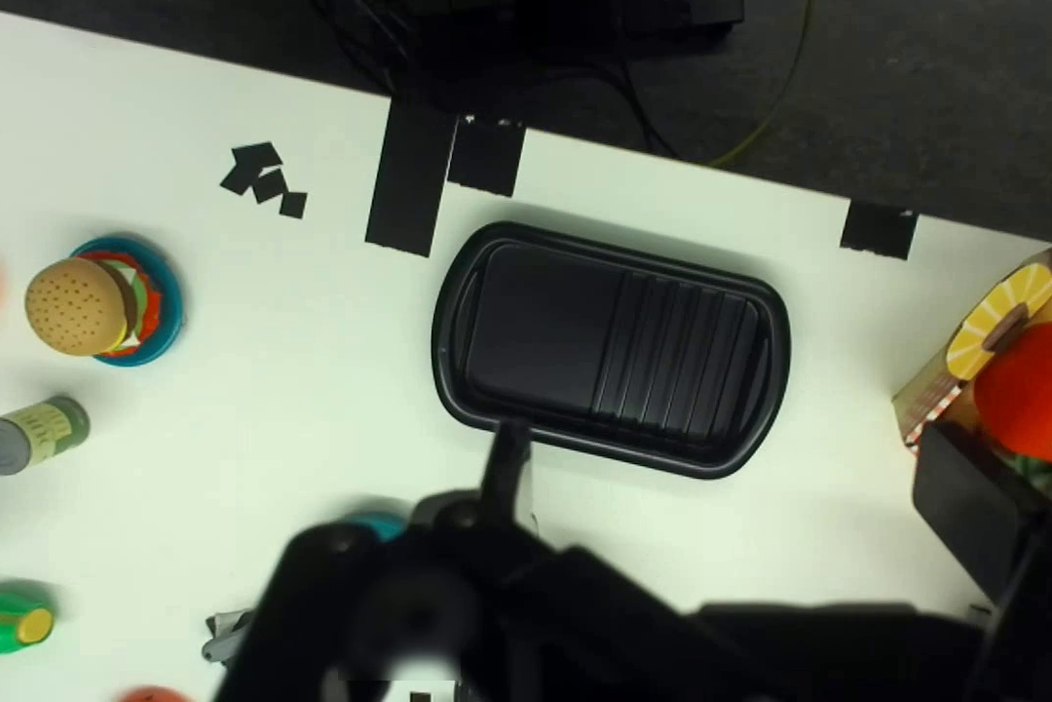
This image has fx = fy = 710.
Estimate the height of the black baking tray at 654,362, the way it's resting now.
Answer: about 2.7 centimeters
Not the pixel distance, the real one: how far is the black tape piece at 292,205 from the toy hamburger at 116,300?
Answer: about 13.7 centimeters
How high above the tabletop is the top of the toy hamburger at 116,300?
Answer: about 6.4 centimeters
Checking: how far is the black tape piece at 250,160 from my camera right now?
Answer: about 52.9 centimeters
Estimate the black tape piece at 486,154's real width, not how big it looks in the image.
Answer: about 4.9 centimeters
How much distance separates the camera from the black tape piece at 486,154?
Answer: about 52.0 centimeters
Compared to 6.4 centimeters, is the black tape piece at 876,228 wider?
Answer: no
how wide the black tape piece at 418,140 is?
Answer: about 4.9 centimeters
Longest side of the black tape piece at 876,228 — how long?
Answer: about 4.9 centimeters
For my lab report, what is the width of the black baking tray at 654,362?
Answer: about 14.9 centimeters
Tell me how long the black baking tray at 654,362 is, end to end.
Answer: about 25.7 centimeters
